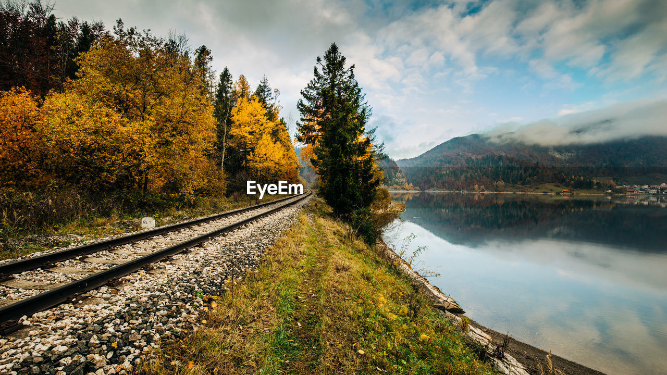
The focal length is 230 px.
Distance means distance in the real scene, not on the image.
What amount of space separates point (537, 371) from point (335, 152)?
40.3ft

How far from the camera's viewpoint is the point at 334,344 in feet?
13.8

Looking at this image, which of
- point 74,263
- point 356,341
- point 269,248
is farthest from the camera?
point 269,248

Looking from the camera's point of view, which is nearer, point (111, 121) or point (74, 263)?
point (74, 263)

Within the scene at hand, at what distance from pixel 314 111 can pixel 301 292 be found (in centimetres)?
1893

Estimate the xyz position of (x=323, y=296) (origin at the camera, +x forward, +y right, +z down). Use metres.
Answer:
(5.57, -0.24, 2.59)

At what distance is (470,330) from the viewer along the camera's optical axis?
745cm

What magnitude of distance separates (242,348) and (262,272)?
271 cm

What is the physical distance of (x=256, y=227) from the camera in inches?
409

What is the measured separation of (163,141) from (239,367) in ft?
43.5

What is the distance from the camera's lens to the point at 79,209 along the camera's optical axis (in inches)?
360

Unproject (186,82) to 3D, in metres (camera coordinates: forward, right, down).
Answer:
(15.50, -9.69, -6.97)

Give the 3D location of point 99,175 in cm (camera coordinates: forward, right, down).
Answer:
(1094, -1090, -57)

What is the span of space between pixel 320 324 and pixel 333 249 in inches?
198

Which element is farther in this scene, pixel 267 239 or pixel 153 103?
pixel 153 103

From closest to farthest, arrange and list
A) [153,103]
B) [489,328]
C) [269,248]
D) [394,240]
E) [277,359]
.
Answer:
[277,359], [269,248], [489,328], [153,103], [394,240]

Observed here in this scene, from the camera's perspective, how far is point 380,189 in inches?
1077

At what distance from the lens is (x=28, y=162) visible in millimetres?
10305

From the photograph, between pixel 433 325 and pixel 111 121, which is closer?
pixel 433 325

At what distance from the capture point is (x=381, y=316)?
17.5 feet

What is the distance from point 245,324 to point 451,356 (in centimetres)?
403

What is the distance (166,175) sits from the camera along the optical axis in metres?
13.5

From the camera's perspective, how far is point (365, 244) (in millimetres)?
13039
